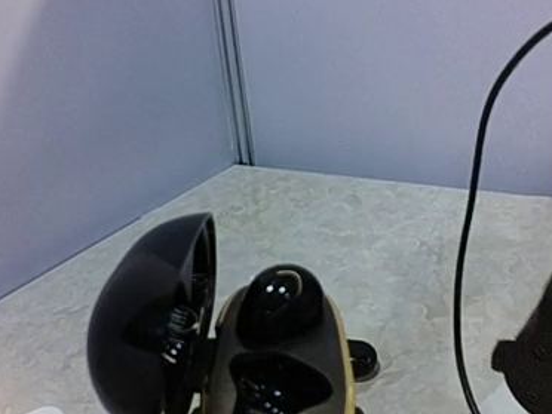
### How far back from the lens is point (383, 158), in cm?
91.0

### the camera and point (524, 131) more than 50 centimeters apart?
yes

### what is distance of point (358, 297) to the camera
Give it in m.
0.555

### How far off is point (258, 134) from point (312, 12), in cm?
28.8

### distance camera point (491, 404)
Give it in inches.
10.0

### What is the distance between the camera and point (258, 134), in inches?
41.3

